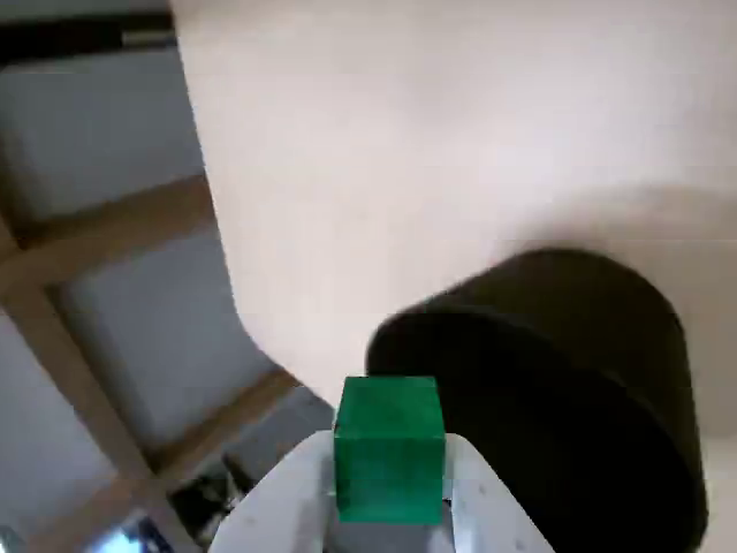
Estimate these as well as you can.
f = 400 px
I need the actual distance from the surface at 617,166 to the surface at 667,192, not the on-screen one. Report lengths in centimetres. Round it.
=> 2 cm.
How far back from the lens is the surface at 587,159, in centimetres? Round it.
=> 16 cm.
camera to the surface at 688,340 distance pls
Report lengths in centimetres. Round it.
=> 16 cm.
